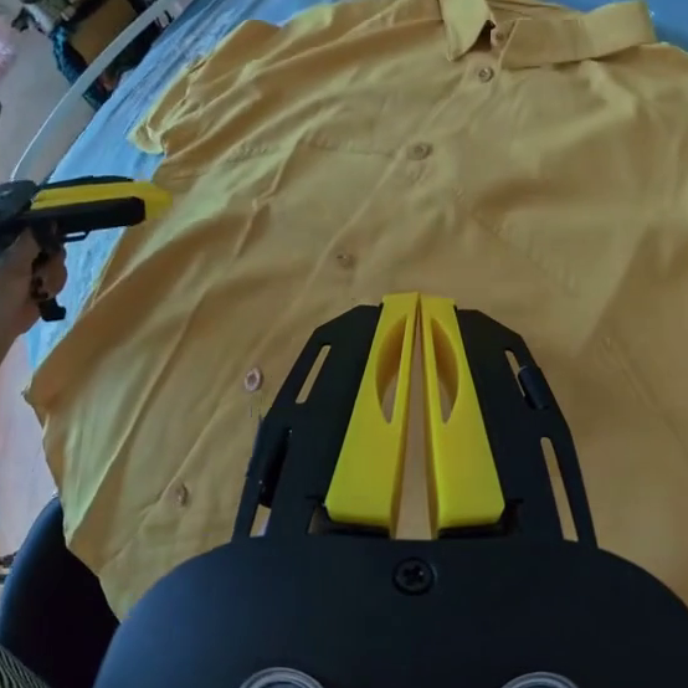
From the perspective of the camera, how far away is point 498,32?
0.223m

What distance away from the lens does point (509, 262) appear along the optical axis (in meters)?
0.210

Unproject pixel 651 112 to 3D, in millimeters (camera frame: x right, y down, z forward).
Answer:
(247, -191, 170)

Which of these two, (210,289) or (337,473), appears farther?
(210,289)

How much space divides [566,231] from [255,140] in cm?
33.1

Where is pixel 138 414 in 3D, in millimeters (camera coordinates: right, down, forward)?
(-208, 72, 324)

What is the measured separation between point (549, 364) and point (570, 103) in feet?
0.748

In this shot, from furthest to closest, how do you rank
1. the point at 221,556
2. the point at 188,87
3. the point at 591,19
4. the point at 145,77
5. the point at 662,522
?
the point at 145,77
the point at 188,87
the point at 591,19
the point at 662,522
the point at 221,556

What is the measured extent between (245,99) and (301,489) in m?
0.451

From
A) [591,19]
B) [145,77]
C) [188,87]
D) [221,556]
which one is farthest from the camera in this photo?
[145,77]

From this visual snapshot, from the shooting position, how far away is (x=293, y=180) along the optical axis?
308 millimetres

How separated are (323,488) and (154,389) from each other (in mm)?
313

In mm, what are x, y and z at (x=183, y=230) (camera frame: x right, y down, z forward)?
(-177, -116, 348)

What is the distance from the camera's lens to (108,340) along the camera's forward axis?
0.369 m

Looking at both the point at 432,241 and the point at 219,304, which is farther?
the point at 219,304

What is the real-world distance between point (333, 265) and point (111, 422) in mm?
298

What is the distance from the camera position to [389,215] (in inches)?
10.10

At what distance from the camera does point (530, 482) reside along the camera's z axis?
0.060m

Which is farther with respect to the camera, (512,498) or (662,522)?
(662,522)

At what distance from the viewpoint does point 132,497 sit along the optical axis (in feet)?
1.000

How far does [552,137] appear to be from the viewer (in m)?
0.210

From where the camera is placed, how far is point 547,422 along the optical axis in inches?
2.75

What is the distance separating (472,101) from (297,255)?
209mm
